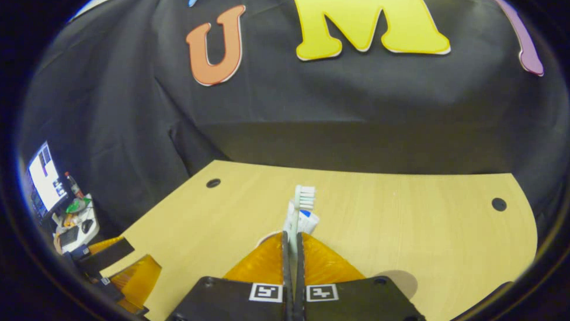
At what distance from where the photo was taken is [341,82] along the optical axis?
37.2cm

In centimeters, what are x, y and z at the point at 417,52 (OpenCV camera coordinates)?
(26.6, -24.6, 24.6)

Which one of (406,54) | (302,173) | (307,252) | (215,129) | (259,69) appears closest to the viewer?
(307,252)

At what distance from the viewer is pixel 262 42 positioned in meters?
0.41

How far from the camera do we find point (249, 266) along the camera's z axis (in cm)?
9.1

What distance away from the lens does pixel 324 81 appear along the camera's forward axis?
1.281 feet

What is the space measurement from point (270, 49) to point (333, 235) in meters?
0.51

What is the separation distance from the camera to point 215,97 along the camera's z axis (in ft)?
1.85

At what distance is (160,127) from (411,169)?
955 millimetres

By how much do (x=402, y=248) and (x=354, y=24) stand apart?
52.1 centimetres

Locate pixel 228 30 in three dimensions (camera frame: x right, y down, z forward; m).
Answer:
(-0.181, -0.445, 0.420)

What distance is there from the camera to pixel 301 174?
54.3 centimetres

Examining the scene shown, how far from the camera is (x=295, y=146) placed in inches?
20.64

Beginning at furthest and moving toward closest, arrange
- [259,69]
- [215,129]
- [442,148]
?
[215,129]
[259,69]
[442,148]

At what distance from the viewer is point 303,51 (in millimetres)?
376

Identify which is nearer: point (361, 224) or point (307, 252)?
point (307, 252)

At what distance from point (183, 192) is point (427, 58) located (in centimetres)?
79.1

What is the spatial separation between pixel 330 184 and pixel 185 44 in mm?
767

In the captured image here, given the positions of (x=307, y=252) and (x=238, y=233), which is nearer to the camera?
(x=307, y=252)

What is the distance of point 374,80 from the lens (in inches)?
13.08

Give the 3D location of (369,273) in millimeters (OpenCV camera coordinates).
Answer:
(134, 213, 230)

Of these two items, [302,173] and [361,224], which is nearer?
[361,224]

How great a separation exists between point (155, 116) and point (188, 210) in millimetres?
532
